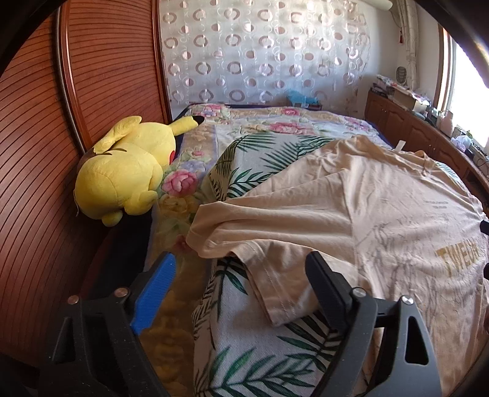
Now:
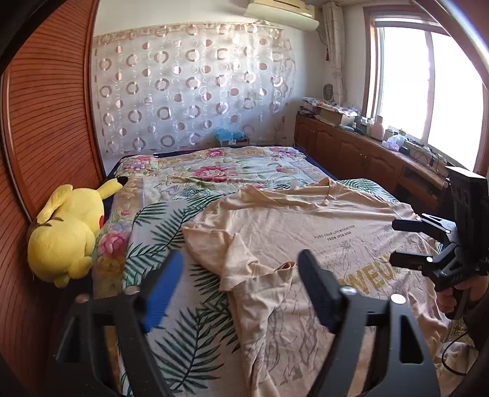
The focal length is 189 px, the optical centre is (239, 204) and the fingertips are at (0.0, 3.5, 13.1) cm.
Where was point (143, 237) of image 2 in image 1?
[252, 162]
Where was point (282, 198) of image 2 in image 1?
[392, 156]
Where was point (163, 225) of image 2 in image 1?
[275, 154]
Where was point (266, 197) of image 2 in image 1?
[379, 150]
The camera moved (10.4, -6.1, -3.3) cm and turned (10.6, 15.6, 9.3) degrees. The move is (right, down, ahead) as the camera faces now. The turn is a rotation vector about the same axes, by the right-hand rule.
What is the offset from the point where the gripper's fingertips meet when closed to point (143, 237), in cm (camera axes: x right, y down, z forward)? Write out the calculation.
Same point in image 1: (252, 162)
Lens distortion: too large to triangulate
Depth: about 28.4 cm
Right of the camera: about -16.1 cm
Down from the camera: about 5.5 cm
From the fingertips = (right, down, depth) - fingertips = (-16.1, 5.5, 28.4) - (0.0, 3.5, 13.1) = (-16.1, 2.0, 15.3) cm
Would closing now pinch that exact spot? no
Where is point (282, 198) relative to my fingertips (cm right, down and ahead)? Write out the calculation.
Same point in image 1: (392, 156)
Lens distortion: too large to triangulate
Depth: about 36.8 cm
Right of the camera = (x - centre x) * depth / focal length = (282 - 239) * 36.8 / 189 = 8.4 cm
Down from the camera = (y - centre y) * depth / focal length = (198 - 204) * 36.8 / 189 = -1.2 cm
From the fingertips = (right, down, depth) - fingertips = (8.4, -1.2, 36.8) - (0.0, 3.5, 13.1) = (8.4, -4.7, 23.7) cm
Would closing now pinch that exact spot? no
